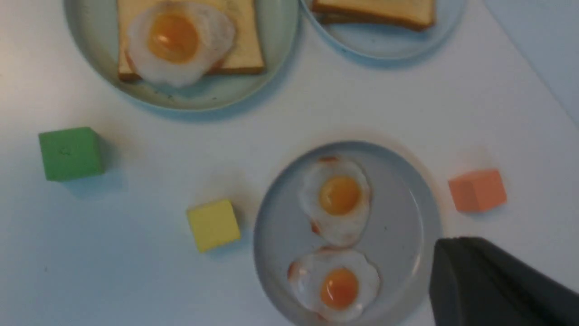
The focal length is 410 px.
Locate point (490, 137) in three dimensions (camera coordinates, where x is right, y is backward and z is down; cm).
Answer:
(20.9, -44.8, -3.5)

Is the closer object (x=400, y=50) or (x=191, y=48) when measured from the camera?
(x=191, y=48)

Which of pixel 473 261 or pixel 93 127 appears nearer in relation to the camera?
pixel 473 261

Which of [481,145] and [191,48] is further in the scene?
[481,145]

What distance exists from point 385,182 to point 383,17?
0.15m

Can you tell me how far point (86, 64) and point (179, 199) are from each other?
0.426 feet

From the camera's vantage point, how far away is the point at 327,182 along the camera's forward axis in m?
0.38

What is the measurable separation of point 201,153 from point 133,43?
100 mm

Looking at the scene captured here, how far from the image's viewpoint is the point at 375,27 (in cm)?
40.1

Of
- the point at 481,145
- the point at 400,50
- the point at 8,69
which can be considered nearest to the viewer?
the point at 8,69

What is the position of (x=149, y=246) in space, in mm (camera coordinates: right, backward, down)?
(-123, -339, 63)

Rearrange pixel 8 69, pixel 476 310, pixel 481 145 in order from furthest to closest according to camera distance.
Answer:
pixel 481 145, pixel 8 69, pixel 476 310

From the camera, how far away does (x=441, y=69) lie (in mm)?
431

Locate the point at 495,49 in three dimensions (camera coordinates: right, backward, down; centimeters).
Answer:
(21.7, -45.3, -13.3)

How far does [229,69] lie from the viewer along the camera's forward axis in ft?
1.12

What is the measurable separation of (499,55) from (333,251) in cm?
28.8

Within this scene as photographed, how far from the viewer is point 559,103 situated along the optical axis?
18.86 inches

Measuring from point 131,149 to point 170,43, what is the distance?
0.09 metres

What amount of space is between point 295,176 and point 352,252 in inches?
3.59

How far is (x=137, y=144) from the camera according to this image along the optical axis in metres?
0.34

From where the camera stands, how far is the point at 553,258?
0.47 metres

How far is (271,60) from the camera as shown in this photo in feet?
1.19

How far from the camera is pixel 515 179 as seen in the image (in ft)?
1.50
